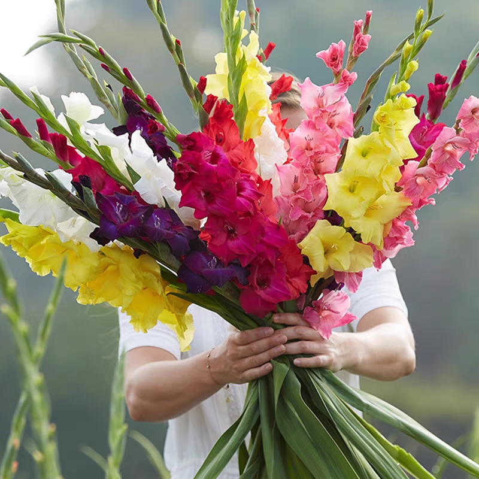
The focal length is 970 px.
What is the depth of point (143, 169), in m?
1.85
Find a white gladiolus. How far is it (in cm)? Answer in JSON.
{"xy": [156, 179], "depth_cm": 184.0}
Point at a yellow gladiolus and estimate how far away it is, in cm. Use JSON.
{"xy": [248, 83], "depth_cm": 191.1}
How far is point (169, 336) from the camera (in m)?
2.80
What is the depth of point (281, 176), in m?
1.90
